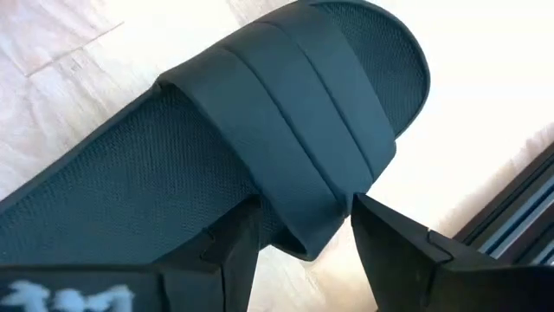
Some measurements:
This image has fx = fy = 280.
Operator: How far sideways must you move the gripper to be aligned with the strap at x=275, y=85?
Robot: left by 11 mm
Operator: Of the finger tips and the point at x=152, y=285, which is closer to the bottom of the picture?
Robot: the point at x=152, y=285
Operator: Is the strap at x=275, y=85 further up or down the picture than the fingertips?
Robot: up
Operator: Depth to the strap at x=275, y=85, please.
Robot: 102 mm
